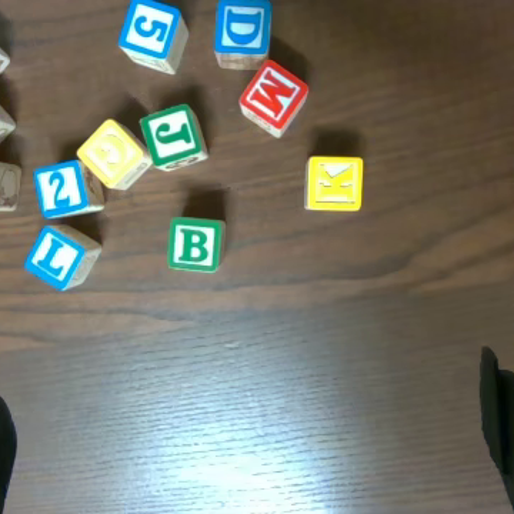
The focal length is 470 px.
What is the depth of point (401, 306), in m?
0.299
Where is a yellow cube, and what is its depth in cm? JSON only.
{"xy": [334, 172], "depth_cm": 26.5}
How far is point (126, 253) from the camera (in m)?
0.310
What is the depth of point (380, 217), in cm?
29.5
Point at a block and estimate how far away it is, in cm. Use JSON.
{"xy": [271, 102], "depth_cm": 26.4}
